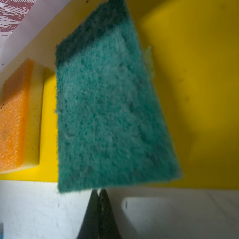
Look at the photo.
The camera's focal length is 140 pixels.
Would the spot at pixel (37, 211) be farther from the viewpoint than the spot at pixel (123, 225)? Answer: Yes
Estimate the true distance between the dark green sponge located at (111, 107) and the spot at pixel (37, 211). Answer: Around 5.3 inches
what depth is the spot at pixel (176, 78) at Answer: Around 3.2 inches
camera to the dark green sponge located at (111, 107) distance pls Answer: Around 2.9 inches
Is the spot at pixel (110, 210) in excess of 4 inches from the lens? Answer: No
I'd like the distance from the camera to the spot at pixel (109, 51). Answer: Around 3.3 inches
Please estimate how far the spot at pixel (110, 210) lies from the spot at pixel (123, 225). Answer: Around 0.9 inches
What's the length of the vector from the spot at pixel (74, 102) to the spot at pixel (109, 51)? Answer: Around 1.5 inches
